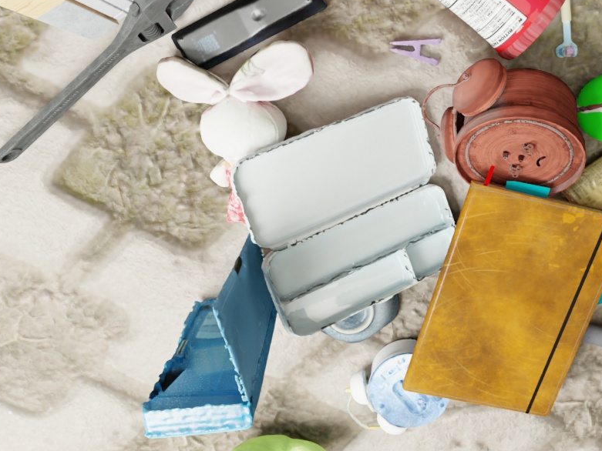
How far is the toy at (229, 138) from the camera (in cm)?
68.5
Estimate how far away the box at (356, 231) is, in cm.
68.8
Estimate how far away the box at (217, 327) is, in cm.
65.3
